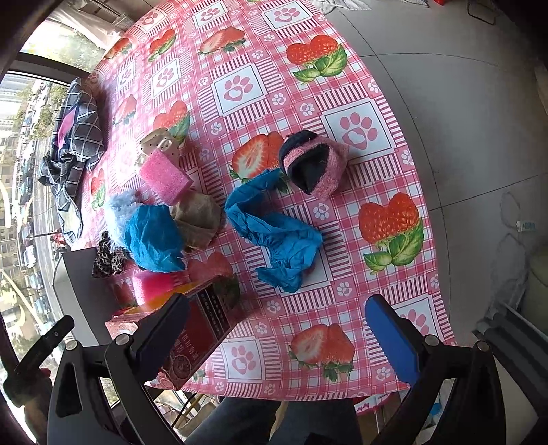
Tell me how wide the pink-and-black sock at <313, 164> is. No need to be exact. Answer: 6 centimetres
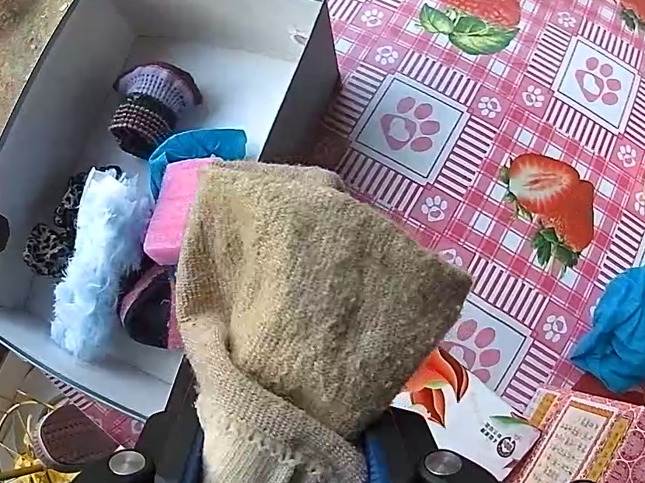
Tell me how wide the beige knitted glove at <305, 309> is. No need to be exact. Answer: 5 centimetres
